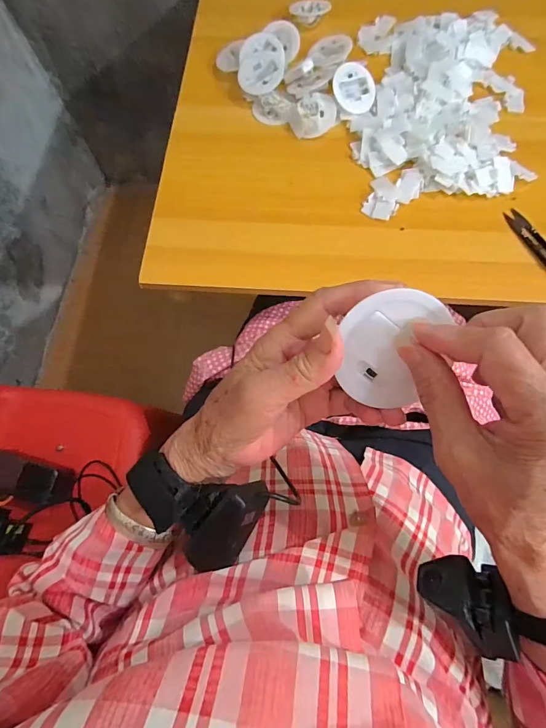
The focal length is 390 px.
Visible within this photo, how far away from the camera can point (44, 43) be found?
83.5cm

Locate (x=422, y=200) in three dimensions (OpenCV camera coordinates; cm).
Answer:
(19.8, -21.8, 51.7)

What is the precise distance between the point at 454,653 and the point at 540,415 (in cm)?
19.1

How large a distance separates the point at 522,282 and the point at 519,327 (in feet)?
1.30

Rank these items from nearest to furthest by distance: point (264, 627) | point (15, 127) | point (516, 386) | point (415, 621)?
1. point (516, 386)
2. point (264, 627)
3. point (415, 621)
4. point (15, 127)

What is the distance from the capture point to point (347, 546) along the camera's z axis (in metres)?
0.26

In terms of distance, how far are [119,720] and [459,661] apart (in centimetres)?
21.6

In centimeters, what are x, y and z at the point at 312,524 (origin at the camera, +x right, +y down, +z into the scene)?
(2.9, 12.0, 28.9)

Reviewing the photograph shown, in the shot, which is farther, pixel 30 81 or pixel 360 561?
pixel 30 81

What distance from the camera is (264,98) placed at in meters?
0.57

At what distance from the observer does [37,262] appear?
3.130 feet

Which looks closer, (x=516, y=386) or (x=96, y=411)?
(x=516, y=386)

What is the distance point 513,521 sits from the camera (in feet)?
0.58

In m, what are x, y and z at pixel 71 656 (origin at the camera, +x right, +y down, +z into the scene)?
(-0.109, 0.159, 0.211)

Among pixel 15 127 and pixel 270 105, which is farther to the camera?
pixel 15 127

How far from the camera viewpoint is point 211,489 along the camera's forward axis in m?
0.26

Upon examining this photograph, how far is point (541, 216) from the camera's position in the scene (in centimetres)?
55.7

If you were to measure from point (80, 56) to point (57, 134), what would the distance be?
0.619 ft

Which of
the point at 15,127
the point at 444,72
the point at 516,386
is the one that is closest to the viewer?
the point at 516,386

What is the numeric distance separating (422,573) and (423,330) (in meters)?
0.14

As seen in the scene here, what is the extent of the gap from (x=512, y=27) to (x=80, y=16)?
2.595 ft

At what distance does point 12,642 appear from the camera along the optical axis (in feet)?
0.71

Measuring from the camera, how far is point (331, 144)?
21.97 inches
